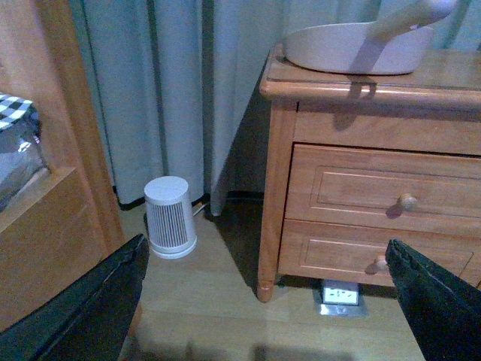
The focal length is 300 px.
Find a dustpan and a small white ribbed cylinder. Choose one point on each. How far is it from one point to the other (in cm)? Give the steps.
Dustpan: pixel (353, 49), depth ≈ 40.0 cm
Small white ribbed cylinder: pixel (170, 216), depth ≈ 75.5 cm
Difference across the image ≈ 41.9 cm
Depth difference = 75.5 - 40.0 = 35.5 cm
Straight-line distance = √(difference across the image² + depth difference²) = √(41.9² + 35.5²) = 54.9 cm
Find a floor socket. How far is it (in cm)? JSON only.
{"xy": [340, 294], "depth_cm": 66.6}
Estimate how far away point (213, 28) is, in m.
0.662
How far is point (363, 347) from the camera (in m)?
0.613
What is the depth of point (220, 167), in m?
0.813
